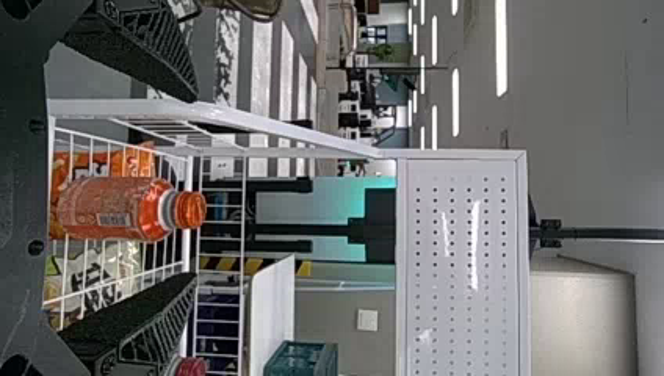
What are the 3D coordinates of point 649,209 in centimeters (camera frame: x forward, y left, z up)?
(180.9, -170.6, -12.1)

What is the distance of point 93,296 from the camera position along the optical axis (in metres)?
0.513

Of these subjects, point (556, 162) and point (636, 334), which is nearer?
point (636, 334)

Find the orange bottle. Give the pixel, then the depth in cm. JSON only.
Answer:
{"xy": [113, 207], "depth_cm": 31.5}

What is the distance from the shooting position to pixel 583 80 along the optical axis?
2456mm

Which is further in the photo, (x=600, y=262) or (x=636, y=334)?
(x=600, y=262)

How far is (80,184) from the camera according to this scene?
332 millimetres

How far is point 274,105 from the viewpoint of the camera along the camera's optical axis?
395.7cm

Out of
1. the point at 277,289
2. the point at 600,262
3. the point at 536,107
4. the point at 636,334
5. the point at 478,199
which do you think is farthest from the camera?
the point at 536,107

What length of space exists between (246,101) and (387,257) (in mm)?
2263

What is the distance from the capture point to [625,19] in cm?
206.9

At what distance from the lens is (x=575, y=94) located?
2.546m

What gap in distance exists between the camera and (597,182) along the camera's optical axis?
2241 mm

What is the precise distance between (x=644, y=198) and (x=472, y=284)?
2024 millimetres

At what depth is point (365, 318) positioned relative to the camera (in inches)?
83.14

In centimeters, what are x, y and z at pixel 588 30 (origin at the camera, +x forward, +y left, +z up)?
(242.9, -185.2, 113.1)

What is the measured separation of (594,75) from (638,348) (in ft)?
5.704

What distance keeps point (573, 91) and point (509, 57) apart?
1.489 meters
